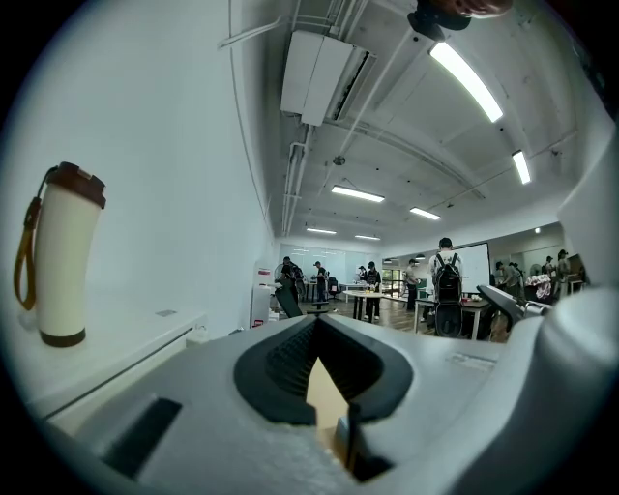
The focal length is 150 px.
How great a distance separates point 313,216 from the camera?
5.362 m

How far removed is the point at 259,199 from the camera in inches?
84.90

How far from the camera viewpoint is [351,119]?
69.43 inches

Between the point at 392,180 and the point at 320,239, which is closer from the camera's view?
the point at 392,180

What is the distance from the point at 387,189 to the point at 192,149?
4540mm

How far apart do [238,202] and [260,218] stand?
127.8 centimetres

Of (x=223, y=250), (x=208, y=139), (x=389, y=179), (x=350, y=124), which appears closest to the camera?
(x=208, y=139)

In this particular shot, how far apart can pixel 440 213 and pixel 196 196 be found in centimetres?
633.9

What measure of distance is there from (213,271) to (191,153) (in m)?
0.729

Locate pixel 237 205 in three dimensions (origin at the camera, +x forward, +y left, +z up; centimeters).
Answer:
(122.6, 68.5, 36.9)

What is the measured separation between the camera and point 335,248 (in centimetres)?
522.0

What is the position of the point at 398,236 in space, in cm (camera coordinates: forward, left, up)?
(546.8, -355.3, 38.0)

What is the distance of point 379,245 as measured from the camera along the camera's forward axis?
5386 millimetres

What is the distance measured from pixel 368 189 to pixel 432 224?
10.121 feet

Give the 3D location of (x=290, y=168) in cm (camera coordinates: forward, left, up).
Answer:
(222.4, 35.6, 126.9)

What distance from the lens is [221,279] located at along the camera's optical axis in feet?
3.356

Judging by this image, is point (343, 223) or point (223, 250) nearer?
point (223, 250)

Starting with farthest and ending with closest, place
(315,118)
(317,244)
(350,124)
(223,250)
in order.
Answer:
(317,244) → (350,124) → (315,118) → (223,250)

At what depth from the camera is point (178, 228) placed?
0.489 m

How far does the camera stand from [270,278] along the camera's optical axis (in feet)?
7.995

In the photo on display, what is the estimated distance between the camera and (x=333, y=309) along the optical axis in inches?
169.55

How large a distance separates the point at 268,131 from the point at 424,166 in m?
3.372

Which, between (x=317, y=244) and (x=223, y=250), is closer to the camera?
(x=223, y=250)
